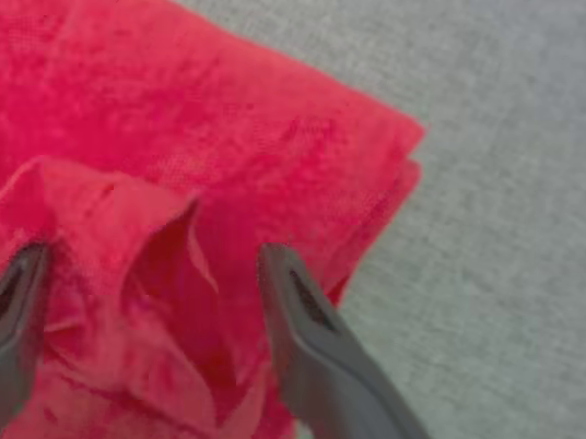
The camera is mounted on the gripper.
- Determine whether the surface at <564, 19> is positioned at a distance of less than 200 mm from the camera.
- Yes
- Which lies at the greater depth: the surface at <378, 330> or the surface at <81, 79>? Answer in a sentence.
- For the surface at <378, 330> versus the surface at <81, 79>, the deeper object is the surface at <378, 330>.
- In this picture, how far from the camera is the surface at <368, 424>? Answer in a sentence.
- The photo places the surface at <368, 424> at a depth of 75 mm.
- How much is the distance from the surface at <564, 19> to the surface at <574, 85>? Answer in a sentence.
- Going straight from the surface at <564, 19> to the surface at <574, 85> covers 17 mm.
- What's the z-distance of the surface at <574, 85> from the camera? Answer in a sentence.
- The surface at <574, 85> appears at a camera distance of 148 mm.
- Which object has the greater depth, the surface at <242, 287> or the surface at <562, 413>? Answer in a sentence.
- In this photo, of the surface at <242, 287> and the surface at <562, 413>, the more distant one is the surface at <562, 413>.
